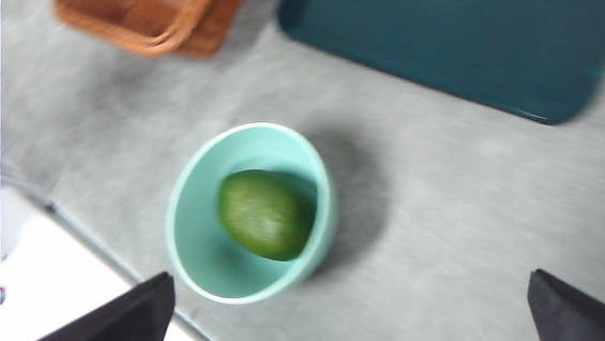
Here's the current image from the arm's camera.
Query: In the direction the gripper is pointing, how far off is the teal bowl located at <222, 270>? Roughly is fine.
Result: approximately 7 inches
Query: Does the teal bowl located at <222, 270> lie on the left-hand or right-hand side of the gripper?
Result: left
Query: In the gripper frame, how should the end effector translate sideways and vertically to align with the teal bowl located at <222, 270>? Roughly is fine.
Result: 3 inches left / 4 inches down
